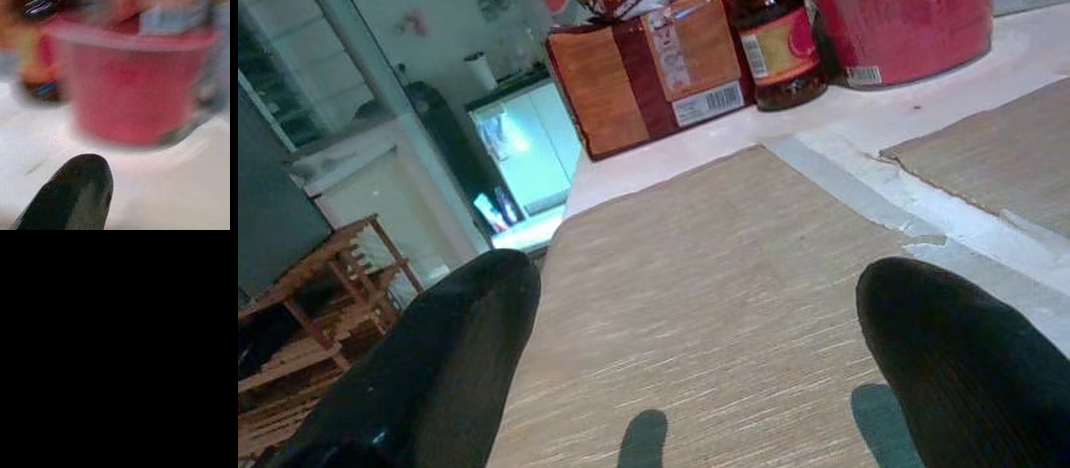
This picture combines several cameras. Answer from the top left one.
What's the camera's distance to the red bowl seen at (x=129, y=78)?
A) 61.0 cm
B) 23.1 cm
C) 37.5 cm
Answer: B
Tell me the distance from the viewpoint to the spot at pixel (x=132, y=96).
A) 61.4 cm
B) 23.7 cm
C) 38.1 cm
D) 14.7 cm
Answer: B
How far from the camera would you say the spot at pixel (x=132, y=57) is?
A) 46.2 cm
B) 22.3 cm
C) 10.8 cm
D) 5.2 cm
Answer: B
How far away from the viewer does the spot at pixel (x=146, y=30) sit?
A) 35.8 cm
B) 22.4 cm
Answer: B
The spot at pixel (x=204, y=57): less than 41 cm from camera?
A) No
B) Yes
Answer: B
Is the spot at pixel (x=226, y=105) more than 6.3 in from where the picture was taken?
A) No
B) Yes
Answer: B
